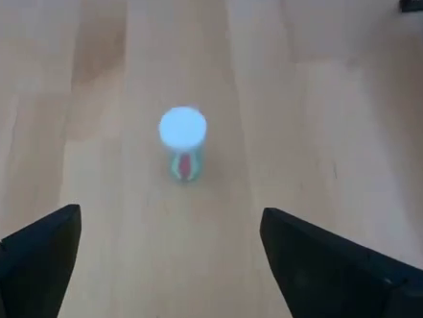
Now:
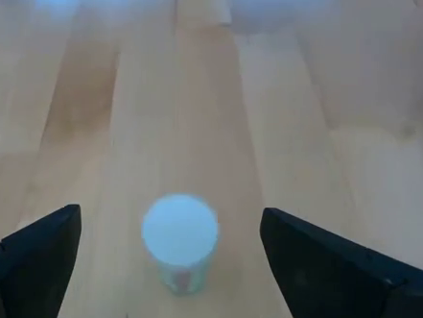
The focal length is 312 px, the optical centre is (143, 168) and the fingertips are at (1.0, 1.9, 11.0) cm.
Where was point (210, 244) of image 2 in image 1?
[202, 137]
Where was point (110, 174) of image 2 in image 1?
[128, 107]
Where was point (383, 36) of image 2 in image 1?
out of view
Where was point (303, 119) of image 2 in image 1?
[275, 56]
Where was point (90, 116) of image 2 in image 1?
[108, 62]
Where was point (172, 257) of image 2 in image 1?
[178, 145]
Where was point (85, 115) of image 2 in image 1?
[104, 62]
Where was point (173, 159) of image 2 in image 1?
[175, 91]
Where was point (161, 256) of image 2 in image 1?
[171, 142]
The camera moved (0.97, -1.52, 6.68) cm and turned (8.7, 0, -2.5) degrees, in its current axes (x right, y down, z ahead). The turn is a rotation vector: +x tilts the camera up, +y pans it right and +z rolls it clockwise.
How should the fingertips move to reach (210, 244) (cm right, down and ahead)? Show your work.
Same point in image 1: (202, 137)
Lens distortion: small
Without the rotation = (202, 137) rotated by (-8.7, 0, 2.5) degrees = (202, 187)
Disparity in y = 187 - 244 = -57 px
Pixels from centre = 187 - 168 = 19 px
Depth = (focal length * move down - pixels from centre * move ahead) / disparity = (312 * (-1.52) - 19 * 6.68) / (-57) = (-474.24 - 126.92) / (-57) = -601.16 / (-57) = 10.5 cm
Right of the camera = (x - centre x) * depth / focal length = (210 - 143) * 10.5 / 312 = 2.3 cm
Down from the camera = (y - centre y) * depth / focal length = (244 - 168) * 10.5 / 312 = 2.6 cm
Offset = (right, down, depth) - fingertips = (2.3, 2.6, 10.5) - (1.0, 1.9, 11.0) = (1.3, 0.7, -0.5) cm
Would the fingertips close on that exact spot? yes
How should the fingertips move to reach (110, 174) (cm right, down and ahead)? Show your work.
Same point in image 1: (128, 107)
Lens distortion: small
Without the rotation = (128, 107) rotated by (-8.7, 0, 2.5) degrees = (130, 155)
Disparity in x = 130 - 110 = 20 px
Pixels from centre = 130 - 143 = -13 px
Depth = (focal length * move right - pixels from centre * move ahead) / disparity = (312 * 0.97 - (-13) * 6.68) / 20 = (302.64 - (-86.84)) / 20 = 389.48 / 20 = 19.5 cm
Right of the camera = (x - centre x) * depth / focal length = (110 - 143) * 19.5 / 312 = -2.1 cm
Down from the camera = (y - centre y) * depth / focal length = (174 - 168) * 19.5 / 312 = 0.4 cm
Offset = (right, down, depth) - fingertips = (-2.1, 0.4, 19.5) - (1.0, 1.9, 11.0) = (-3.1, -1.5, 8.5) cm
Would the fingertips close on that exact spot? no
